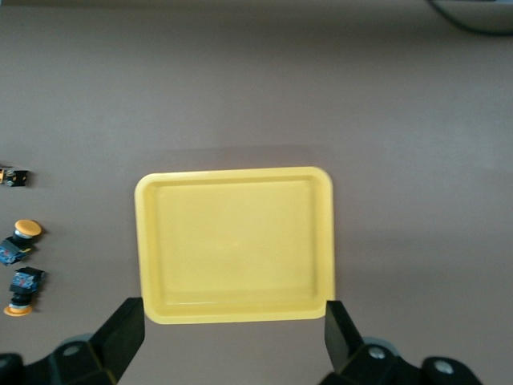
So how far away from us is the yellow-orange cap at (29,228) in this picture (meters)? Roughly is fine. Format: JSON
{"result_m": 0.54}
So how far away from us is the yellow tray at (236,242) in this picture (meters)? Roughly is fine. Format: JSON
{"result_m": 0.56}
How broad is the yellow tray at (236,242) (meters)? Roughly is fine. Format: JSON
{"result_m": 0.33}
